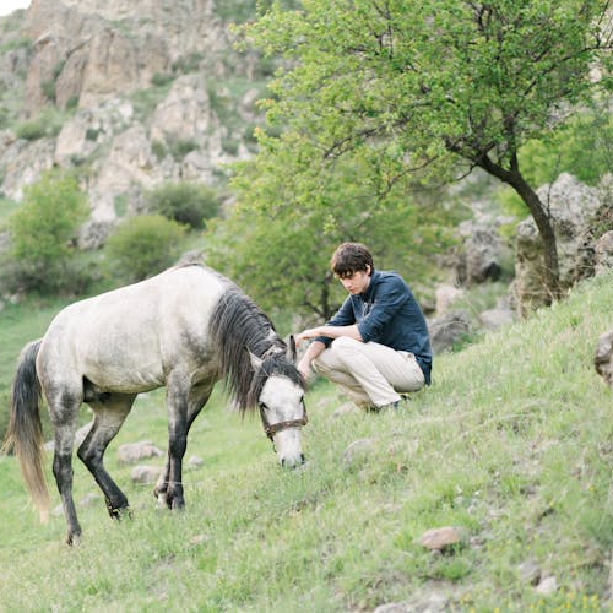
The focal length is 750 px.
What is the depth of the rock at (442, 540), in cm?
452.5
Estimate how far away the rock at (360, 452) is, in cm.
631.6
